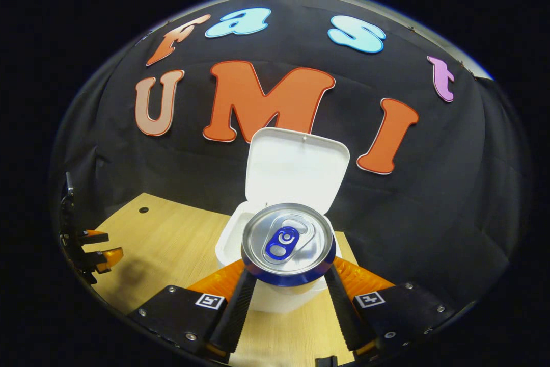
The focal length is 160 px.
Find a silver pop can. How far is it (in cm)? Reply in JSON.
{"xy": [289, 242], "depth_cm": 8.6}
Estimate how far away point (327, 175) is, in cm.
30.5
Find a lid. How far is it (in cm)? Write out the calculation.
Pixel: (298, 161)
Edge pixels: (247, 163), (342, 178)
Span in the image = √((342 - 247)² + (178 - 163)²) = 96 px
Real span ≈ 18.7 cm
Distance from the camera = focal length · real span / span in the image = 160 · 18.7 / 96 = 31.2 cm
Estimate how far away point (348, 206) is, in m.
0.577
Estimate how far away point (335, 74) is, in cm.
32.0
